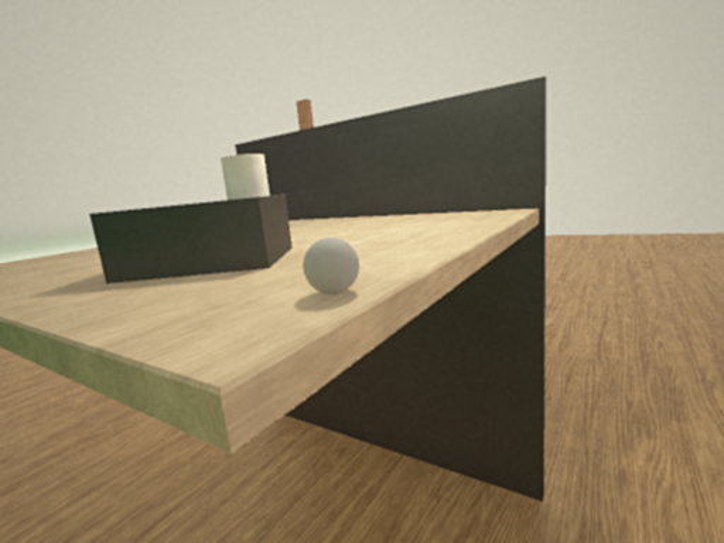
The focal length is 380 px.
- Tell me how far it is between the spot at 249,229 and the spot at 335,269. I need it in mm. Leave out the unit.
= 168
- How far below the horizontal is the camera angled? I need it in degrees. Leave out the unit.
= 12
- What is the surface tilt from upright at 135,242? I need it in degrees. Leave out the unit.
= 0
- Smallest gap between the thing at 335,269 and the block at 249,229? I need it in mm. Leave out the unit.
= 121
